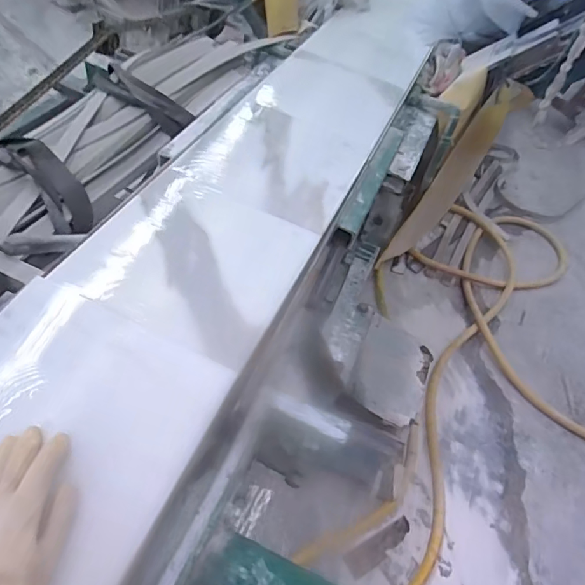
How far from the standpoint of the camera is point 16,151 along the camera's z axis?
3.277ft

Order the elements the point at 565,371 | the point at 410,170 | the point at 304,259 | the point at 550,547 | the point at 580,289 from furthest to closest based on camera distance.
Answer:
the point at 580,289, the point at 565,371, the point at 550,547, the point at 410,170, the point at 304,259

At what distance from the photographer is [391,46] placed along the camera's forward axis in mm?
1277

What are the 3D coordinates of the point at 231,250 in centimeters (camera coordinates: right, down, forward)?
(-9.7, -6.8, 74.1)

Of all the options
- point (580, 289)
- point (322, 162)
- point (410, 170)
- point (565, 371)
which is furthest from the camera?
point (580, 289)

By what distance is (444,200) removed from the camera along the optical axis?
1.48m

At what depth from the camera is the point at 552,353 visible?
1.69m

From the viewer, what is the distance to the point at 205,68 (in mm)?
1180

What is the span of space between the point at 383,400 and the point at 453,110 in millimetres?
757

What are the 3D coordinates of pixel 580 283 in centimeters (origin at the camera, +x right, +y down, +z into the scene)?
(117.6, -3.5, 189.2)

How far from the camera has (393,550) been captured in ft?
3.91

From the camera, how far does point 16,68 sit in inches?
79.23

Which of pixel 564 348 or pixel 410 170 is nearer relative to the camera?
pixel 410 170

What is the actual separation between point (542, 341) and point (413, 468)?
0.77 meters

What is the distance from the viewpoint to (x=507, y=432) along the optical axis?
1.47 m

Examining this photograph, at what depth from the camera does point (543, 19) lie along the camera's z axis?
1171 mm

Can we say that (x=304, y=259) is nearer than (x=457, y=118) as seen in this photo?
Yes

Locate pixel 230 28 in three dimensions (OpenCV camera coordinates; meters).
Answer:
(-0.290, -1.235, 2.170)

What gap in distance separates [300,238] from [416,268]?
1.14 metres

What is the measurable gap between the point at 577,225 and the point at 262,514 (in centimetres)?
186.3

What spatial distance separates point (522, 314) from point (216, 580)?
1573 mm

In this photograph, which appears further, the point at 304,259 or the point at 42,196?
the point at 42,196

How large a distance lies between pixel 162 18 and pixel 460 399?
6.326 ft
